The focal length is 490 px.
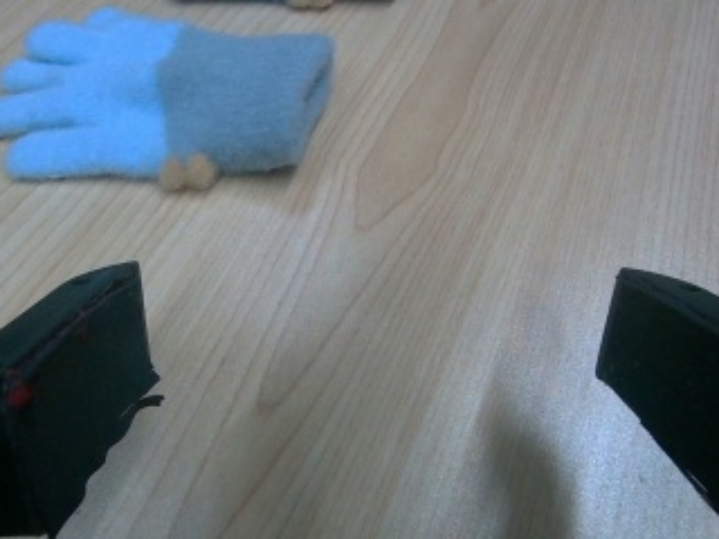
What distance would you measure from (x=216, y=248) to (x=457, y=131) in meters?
0.090

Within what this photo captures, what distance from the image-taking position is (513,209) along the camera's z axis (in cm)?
15.1

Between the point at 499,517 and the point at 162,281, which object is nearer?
the point at 499,517

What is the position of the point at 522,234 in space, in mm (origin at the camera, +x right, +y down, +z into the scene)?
(47, -10, 145)

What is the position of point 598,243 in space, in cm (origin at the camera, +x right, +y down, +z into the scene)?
(6.8, -0.7, 14.3)

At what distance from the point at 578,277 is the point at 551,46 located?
0.352 ft

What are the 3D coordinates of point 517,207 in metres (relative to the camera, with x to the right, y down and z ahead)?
(0.048, -0.019, 0.151)

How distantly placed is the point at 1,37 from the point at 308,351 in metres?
0.211

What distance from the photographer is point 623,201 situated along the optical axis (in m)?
0.152

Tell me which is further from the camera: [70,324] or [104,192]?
[104,192]

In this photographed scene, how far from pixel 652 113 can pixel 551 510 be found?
138mm

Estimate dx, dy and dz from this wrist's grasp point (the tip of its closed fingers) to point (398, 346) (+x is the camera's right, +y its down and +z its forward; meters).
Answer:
(0.008, 0.012, 0.013)

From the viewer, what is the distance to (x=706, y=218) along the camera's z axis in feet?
0.485

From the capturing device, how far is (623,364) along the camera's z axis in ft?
0.293

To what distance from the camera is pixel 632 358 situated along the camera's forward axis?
8.6 cm

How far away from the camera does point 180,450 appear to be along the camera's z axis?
11.3 centimetres

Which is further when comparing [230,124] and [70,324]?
[230,124]

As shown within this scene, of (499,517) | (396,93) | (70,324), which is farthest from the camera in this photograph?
(396,93)

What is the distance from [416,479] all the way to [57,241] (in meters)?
0.126

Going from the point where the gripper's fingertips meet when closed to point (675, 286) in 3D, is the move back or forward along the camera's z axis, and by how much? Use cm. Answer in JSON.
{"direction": "back", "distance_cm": 3.2}

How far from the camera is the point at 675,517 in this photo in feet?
0.346

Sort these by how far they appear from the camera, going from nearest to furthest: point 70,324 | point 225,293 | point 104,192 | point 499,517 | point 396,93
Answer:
point 70,324 → point 499,517 → point 225,293 → point 104,192 → point 396,93

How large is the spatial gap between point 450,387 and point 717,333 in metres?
0.062

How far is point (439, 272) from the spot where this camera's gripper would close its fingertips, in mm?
32

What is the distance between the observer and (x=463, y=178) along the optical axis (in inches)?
6.20

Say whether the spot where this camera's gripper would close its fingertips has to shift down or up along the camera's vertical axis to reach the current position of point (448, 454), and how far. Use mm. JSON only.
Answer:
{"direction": "down", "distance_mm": 35}

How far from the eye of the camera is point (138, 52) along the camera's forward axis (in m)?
0.173
